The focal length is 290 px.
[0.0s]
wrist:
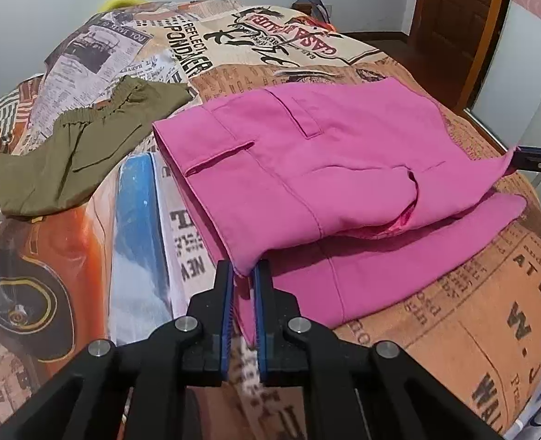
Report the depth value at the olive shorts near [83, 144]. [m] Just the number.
0.339
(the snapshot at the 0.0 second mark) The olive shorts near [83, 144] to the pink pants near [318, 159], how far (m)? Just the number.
0.353
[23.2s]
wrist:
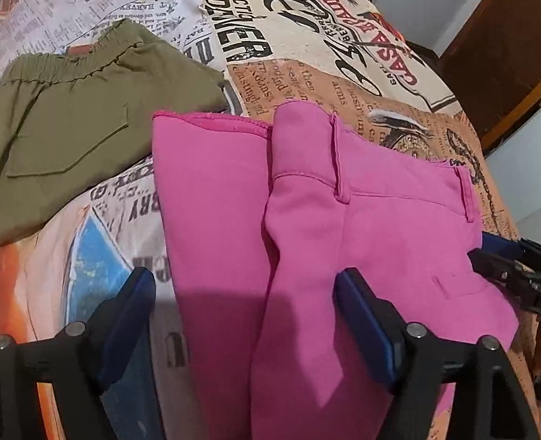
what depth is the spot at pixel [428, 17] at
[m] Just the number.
1.397
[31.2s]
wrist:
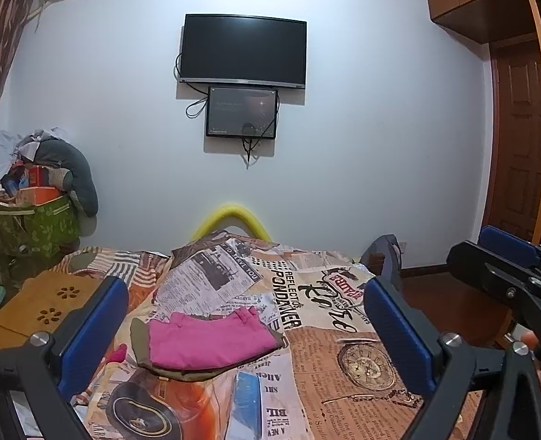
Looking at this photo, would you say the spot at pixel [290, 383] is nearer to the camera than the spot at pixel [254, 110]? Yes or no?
Yes.
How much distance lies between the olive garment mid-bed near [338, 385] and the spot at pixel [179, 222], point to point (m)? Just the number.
1.474
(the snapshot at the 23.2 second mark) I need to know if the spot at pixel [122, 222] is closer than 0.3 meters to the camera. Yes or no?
Yes.
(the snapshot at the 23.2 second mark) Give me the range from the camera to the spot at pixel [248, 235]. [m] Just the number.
0.117
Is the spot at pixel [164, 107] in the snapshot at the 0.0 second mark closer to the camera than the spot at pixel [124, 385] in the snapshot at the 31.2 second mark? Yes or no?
Yes.
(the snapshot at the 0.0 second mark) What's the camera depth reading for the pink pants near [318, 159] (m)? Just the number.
0.172
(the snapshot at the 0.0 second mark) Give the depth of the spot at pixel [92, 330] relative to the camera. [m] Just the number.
0.198
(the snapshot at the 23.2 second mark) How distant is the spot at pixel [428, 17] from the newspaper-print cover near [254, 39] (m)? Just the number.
2.081
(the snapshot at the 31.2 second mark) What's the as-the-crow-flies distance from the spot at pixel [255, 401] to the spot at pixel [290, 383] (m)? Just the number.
0.082
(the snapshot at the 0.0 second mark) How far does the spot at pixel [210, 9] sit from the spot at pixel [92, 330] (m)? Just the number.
0.724
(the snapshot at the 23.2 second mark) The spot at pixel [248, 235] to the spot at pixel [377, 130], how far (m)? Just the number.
0.145
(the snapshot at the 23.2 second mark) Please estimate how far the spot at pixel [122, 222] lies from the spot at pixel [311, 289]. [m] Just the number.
0.094
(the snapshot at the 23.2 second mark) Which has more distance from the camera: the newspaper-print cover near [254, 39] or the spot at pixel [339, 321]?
newspaper-print cover near [254, 39]
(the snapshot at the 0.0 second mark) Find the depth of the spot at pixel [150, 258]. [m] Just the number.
0.167
